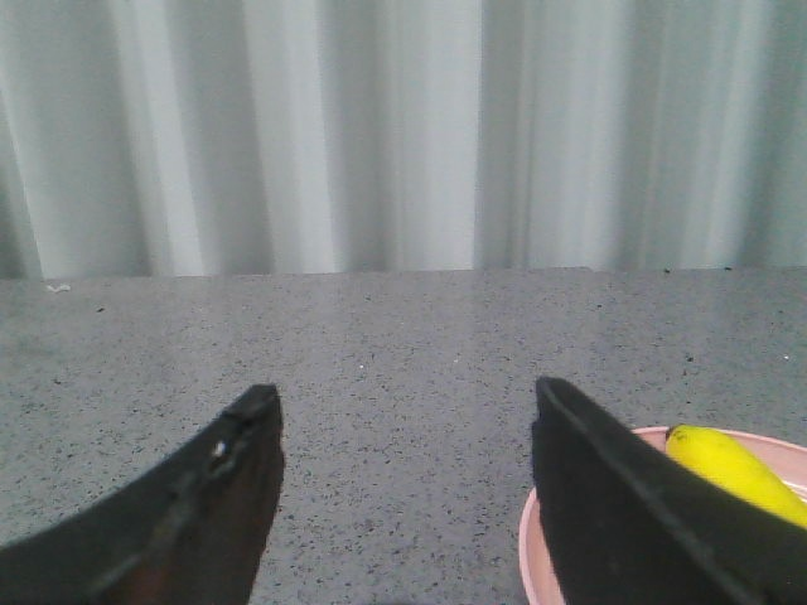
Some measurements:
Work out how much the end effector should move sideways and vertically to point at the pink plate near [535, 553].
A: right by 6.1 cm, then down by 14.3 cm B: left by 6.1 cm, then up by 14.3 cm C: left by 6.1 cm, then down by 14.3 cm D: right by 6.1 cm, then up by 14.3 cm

A

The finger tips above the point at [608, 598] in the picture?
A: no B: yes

B

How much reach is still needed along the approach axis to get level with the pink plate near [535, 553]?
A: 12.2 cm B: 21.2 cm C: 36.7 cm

A

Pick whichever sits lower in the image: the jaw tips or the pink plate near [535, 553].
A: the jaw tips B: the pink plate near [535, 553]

B

